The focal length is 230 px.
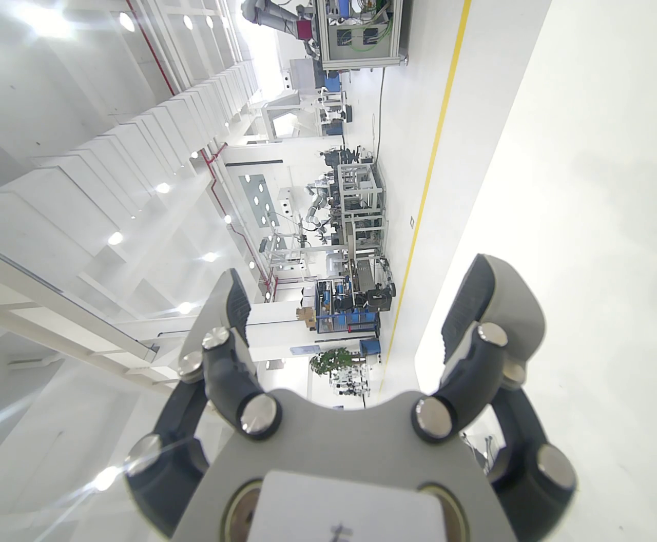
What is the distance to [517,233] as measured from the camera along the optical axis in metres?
0.300

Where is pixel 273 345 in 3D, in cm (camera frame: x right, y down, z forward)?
(-202.3, 249.7, 617.9)

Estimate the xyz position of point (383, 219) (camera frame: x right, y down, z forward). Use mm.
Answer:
(673, -663, 4442)

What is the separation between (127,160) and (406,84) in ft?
32.272

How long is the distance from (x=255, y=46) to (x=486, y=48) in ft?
44.514

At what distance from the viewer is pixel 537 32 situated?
3.233ft

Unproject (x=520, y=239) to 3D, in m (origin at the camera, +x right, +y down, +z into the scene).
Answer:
(0.222, -0.018, 0.294)

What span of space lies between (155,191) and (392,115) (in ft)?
32.119

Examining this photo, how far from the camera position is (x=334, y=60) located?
96.38 inches

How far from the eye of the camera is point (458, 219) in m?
1.780

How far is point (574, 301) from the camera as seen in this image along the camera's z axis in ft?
0.766

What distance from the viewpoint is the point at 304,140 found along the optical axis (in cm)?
1111.8

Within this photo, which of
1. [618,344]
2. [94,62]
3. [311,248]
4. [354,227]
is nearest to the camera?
[618,344]

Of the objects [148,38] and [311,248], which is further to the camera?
[148,38]

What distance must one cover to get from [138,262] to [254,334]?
17.071 feet

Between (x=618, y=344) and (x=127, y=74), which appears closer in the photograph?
(x=618, y=344)

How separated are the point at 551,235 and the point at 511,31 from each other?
150.1 cm

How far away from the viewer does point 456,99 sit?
1663mm

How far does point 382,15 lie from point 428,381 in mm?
3216

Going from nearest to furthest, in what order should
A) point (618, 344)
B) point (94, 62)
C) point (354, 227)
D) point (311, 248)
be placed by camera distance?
point (618, 344) → point (354, 227) → point (311, 248) → point (94, 62)

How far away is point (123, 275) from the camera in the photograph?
7.501 m

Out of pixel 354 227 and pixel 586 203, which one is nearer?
pixel 586 203

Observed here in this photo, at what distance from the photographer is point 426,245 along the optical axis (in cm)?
246.8
